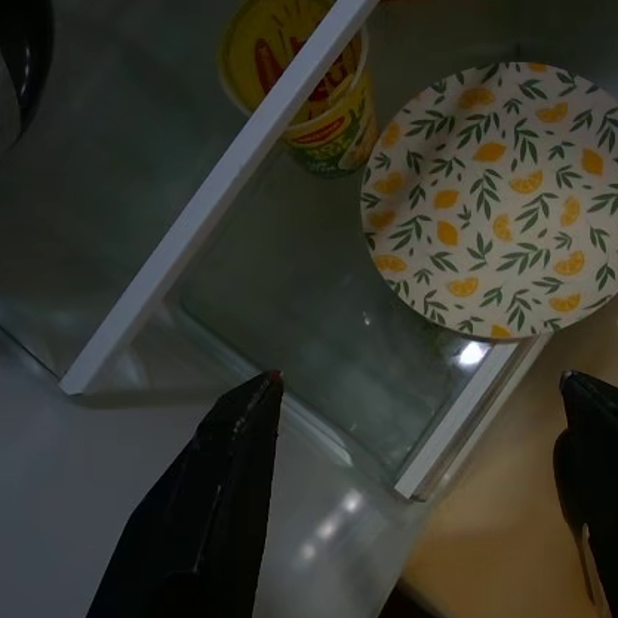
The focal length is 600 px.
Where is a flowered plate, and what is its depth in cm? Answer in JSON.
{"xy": [512, 181], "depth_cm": 27.1}
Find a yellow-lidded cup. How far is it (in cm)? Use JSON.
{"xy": [334, 132], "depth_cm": 28.7}
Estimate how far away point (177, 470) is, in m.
0.080
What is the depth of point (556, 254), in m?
0.265
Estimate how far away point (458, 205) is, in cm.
27.3
